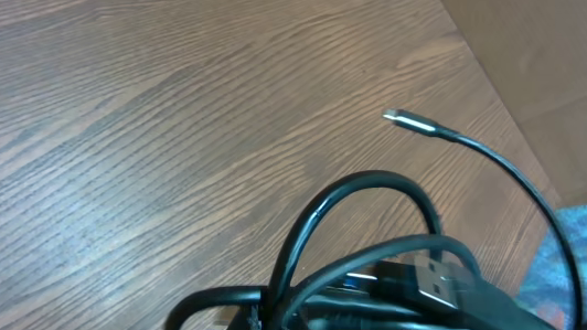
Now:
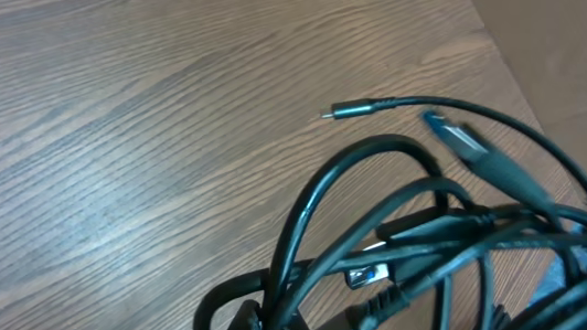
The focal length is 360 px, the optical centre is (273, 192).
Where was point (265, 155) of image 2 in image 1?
[246, 166]
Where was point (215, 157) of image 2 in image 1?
[195, 171]
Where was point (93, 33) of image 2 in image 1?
[63, 51]
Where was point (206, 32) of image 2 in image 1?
[181, 45]
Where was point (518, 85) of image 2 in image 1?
[491, 85]
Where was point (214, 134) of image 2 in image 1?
[193, 148]
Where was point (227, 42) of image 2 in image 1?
[203, 55]
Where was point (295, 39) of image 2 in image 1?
[270, 48]
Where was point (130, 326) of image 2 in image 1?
out of view
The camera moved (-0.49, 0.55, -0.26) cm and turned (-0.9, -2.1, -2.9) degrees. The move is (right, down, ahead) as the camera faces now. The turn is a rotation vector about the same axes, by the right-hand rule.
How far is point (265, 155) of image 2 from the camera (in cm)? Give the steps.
Match in image 1: (246, 166)
Lens distortion: small
With the camera's turn undone = (246, 166) rotated by (0.9, 2.1, 2.9) degrees = (261, 159)
Disparity in x = 261 - 265 = -4 px, too small to triangulate
Depth by eye ≈ 40.7 cm
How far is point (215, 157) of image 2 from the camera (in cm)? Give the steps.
Match in image 1: (195, 171)
Lens distortion: small
With the camera's turn undone = (195, 171) rotated by (0.9, 2.1, 2.9) degrees = (210, 162)
Disparity in x = 210 - 215 = -5 px, too small to triangulate
Depth by eye ≈ 37.8 cm
